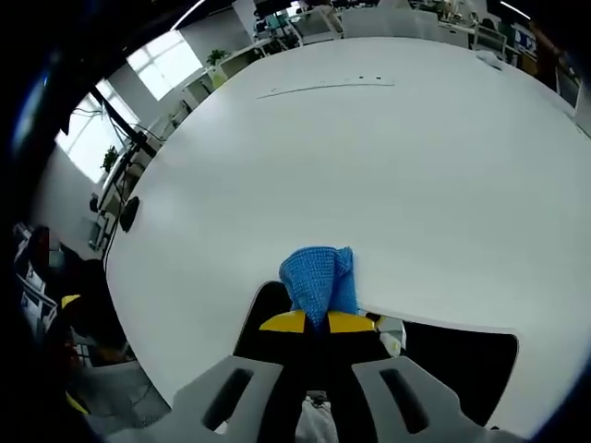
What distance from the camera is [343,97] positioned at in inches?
10.45

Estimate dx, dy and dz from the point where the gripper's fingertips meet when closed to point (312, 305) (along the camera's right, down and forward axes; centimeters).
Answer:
(-0.8, -1.3, -3.4)

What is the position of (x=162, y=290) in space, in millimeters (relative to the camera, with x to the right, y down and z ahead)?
(-195, 89, 196)

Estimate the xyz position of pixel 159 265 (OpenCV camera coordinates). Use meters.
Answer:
(-0.216, 0.061, 0.219)

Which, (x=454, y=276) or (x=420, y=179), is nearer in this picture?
(x=454, y=276)

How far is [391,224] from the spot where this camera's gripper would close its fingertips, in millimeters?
82

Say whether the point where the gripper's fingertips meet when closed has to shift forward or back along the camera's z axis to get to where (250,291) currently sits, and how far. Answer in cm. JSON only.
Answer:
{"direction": "forward", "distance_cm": 3.1}

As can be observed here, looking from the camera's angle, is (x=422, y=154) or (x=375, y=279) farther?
(x=422, y=154)

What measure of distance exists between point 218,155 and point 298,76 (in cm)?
29.8

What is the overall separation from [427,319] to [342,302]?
0.218 feet

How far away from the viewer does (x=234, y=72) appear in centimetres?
253.7

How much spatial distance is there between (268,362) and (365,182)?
16.3 centimetres

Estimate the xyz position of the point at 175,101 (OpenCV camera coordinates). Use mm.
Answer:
(-2981, -2781, 2997)

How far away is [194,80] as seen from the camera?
9.583 feet

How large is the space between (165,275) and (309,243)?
20.5cm

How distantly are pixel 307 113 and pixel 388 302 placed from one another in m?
0.273

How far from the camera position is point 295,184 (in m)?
0.200

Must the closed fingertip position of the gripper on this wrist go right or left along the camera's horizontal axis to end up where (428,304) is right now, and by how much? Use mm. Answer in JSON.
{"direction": "right", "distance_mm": 75}

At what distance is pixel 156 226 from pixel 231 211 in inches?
7.42

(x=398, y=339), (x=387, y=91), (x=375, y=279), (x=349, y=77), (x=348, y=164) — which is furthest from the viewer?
(x=349, y=77)

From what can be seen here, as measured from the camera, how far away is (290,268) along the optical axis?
0.349 feet

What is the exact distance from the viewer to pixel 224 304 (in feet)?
0.526

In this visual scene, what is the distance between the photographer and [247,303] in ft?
0.506

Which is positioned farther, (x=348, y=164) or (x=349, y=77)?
(x=349, y=77)

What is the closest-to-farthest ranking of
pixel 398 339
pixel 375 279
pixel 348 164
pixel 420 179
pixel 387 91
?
pixel 398 339
pixel 375 279
pixel 420 179
pixel 348 164
pixel 387 91

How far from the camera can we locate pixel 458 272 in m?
0.110

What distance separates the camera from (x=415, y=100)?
0.216 meters
